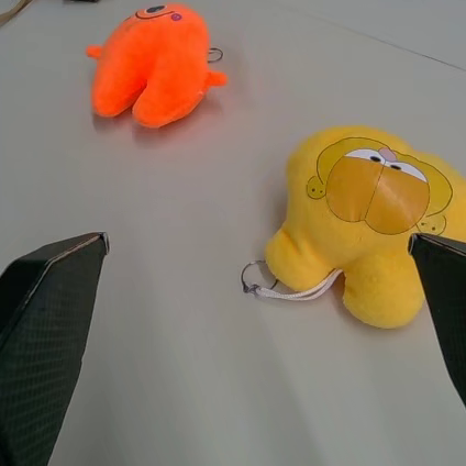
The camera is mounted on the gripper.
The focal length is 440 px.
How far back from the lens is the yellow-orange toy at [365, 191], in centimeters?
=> 19.4 cm.
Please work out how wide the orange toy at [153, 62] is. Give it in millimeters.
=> 82 mm.
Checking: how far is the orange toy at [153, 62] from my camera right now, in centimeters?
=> 28.3 cm.
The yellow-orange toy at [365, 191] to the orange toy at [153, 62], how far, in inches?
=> 6.5 in.
